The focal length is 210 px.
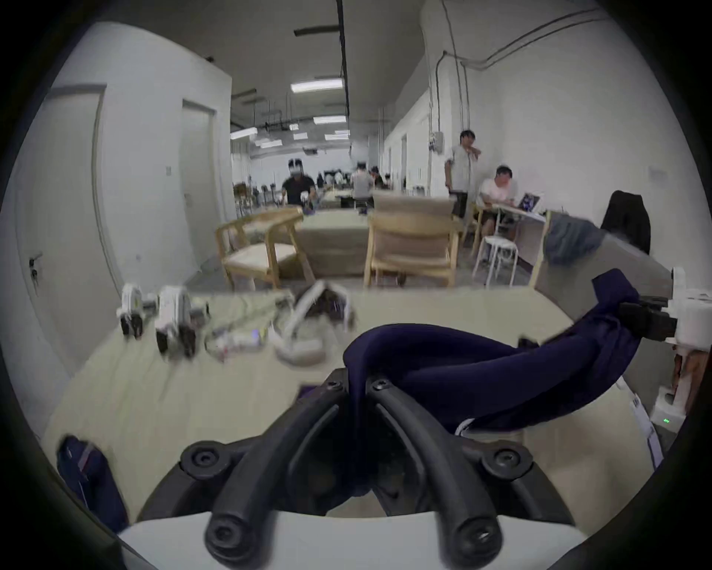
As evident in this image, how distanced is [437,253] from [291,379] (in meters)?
1.00

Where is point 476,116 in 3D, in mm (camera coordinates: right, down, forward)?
(1924, -2707, 2288)

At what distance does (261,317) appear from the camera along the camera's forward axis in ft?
2.12

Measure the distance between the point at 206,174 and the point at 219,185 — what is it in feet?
1.01

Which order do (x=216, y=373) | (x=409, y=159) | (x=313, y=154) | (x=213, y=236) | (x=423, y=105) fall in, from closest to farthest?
(x=216, y=373) < (x=213, y=236) < (x=423, y=105) < (x=409, y=159) < (x=313, y=154)

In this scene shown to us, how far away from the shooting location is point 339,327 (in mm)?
526

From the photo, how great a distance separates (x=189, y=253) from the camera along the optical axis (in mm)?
2024

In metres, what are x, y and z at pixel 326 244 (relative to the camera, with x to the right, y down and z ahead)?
(-0.246, -0.349, 1.745)

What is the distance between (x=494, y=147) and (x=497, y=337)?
3.36 meters

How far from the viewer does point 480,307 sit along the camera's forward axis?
68.2 cm

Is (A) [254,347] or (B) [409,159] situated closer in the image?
(A) [254,347]

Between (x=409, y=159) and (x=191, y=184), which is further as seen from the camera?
(x=409, y=159)

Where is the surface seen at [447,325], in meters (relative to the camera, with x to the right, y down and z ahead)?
(0.279, 0.122, 0.598)

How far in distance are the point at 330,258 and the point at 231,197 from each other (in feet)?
7.92

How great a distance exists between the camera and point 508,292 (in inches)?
30.23

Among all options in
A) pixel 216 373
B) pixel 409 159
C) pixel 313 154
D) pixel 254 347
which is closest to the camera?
pixel 216 373

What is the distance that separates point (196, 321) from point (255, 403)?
405mm

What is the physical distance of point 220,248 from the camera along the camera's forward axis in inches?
49.17

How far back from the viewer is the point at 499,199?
6.931 feet

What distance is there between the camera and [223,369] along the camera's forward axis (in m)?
0.44

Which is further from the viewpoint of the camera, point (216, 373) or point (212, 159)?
point (212, 159)

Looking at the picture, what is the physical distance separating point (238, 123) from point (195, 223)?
6.67 m

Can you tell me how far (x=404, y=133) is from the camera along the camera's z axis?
487.9 cm
